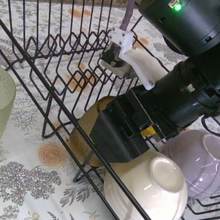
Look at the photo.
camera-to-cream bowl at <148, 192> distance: 29.4 centimeters
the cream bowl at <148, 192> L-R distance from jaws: Right: 5.2 centimeters
